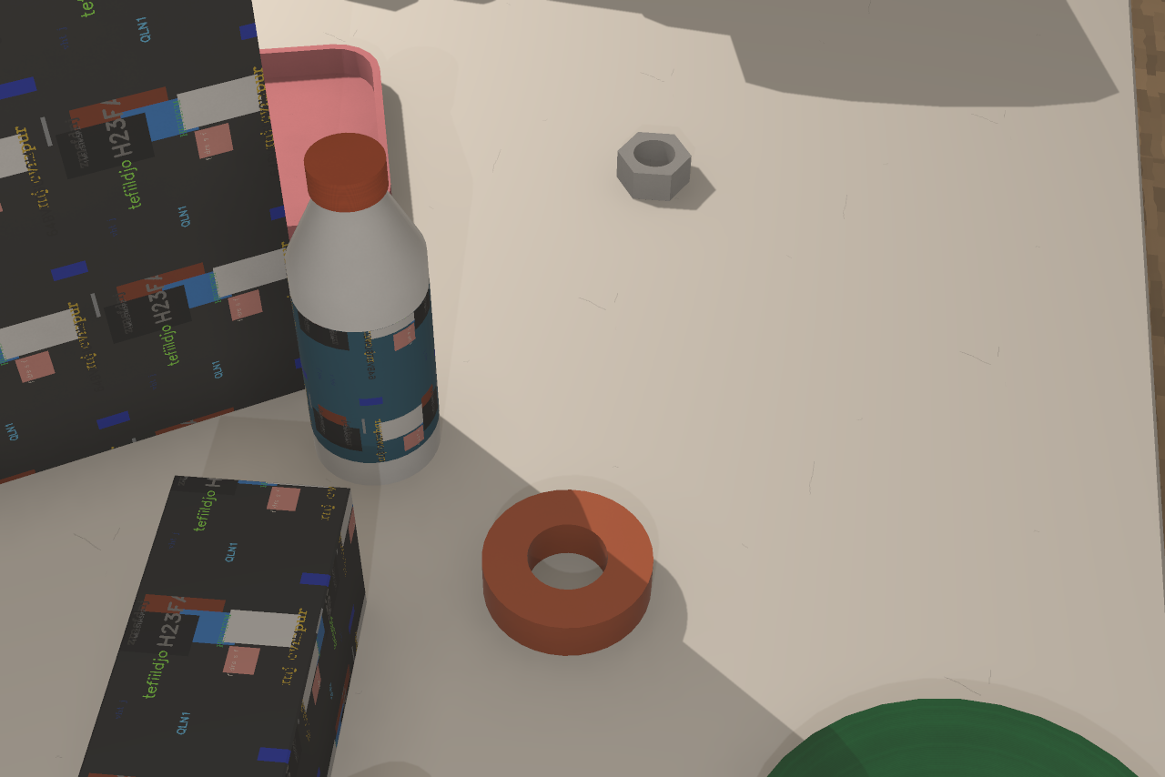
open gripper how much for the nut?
0.036 metres, roughly.

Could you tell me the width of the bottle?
0.053 metres, roughly.

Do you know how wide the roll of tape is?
Maybe 0.066 metres.

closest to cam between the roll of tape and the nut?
That's the roll of tape.

